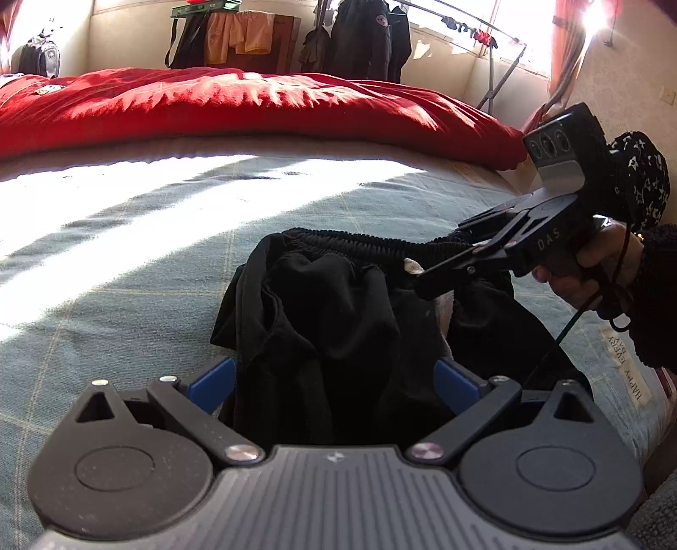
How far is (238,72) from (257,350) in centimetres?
96.8

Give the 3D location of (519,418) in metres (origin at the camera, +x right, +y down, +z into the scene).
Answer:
(0.054, 0.039, 0.075)

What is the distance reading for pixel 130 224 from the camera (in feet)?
1.07

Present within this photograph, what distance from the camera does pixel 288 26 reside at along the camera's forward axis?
1274mm

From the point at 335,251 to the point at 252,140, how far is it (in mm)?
476

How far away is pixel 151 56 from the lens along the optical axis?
144.8cm

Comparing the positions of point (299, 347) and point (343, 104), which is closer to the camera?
point (299, 347)

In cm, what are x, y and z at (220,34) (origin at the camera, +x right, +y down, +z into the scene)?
(-60.1, -130.9, 117.4)

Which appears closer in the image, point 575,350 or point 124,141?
point 575,350

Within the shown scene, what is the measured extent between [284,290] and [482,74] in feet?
9.13

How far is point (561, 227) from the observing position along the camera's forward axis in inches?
6.08

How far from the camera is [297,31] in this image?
1398mm

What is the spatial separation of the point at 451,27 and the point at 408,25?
49.7cm

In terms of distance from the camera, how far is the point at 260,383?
16.2 cm

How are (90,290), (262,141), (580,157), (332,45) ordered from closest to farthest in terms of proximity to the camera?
1. (580,157)
2. (90,290)
3. (262,141)
4. (332,45)

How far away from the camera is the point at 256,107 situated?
554 mm

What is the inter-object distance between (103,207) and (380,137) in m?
0.59

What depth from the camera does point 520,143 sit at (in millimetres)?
788

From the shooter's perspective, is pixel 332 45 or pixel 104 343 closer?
pixel 104 343

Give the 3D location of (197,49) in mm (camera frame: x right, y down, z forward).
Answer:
(-726, -1245, 1197)

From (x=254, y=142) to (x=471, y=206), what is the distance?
1.465 feet

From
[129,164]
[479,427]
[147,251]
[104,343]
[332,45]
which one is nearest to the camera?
[479,427]

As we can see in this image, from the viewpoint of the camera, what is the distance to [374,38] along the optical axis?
1.14m
